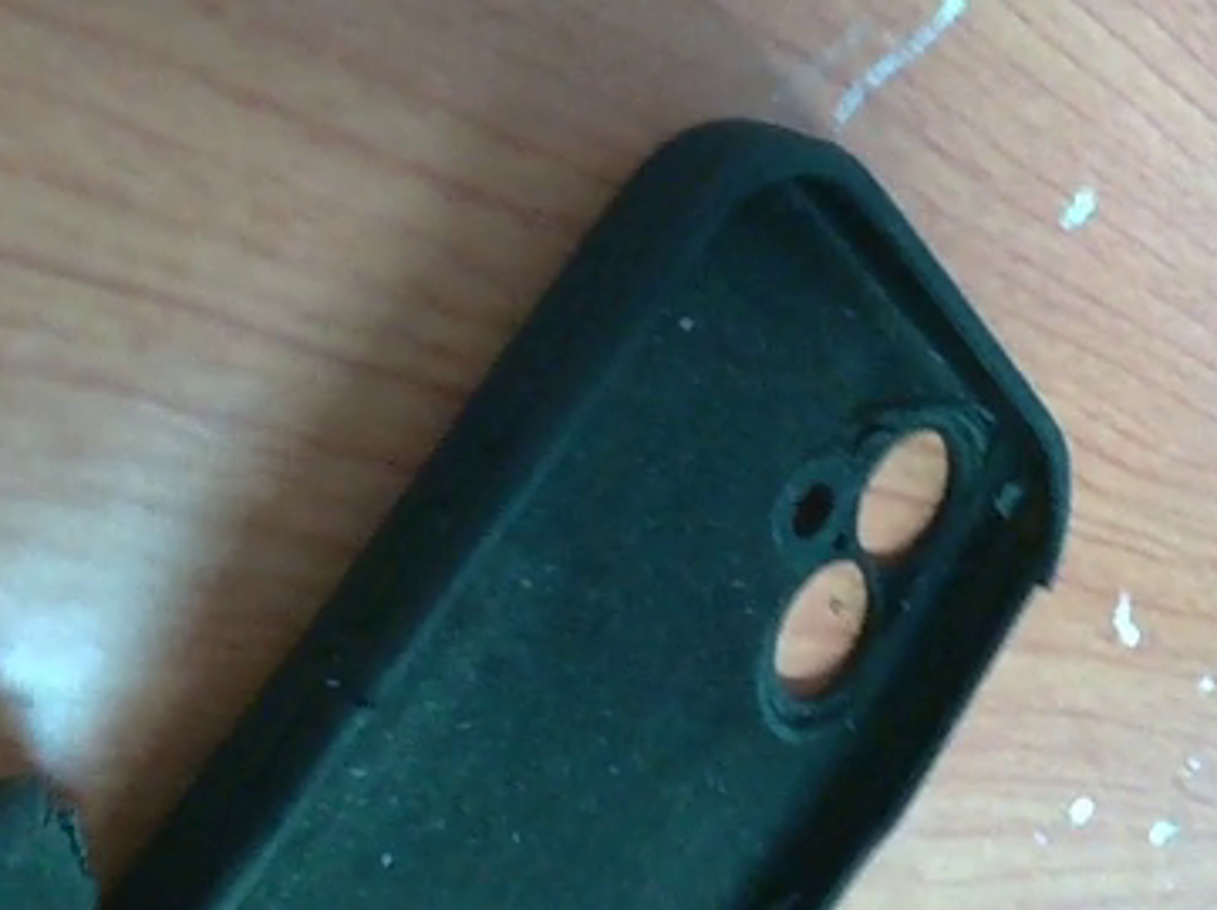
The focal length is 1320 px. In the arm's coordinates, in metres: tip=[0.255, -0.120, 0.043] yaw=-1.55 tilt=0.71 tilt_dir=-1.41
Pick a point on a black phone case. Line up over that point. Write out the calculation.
Black phone case: at (503, 874)
Where the gripper would land: (487, 686)
Gap right in the image ≈ 0.001 m
Gap up in the image ≈ -0.022 m
Image right, in the arm's axes = (cos(yaw), sin(yaw)) = (cos(-1.55), sin(-1.55)) = (0.021, -1.000)
Image up, in the arm's axes = (-sin(yaw), cos(yaw)) = (1.000, 0.021)
Move = gap right * image right + gap up * image up = 0.001 * (0.021, -1.000) + (-0.022) * (1.000, 0.021) = (-0.022, -0.001) m
New position = tip + move = (0.255, -0.120) + (-0.022, -0.001) = (0.233, -0.121) m
Distance to move = sqrt((-0.022)^2 + (-0.001)^2) = 0.022 m
Lined up before the move (within 0.02 m)? 0.022 >= 0.02, so no
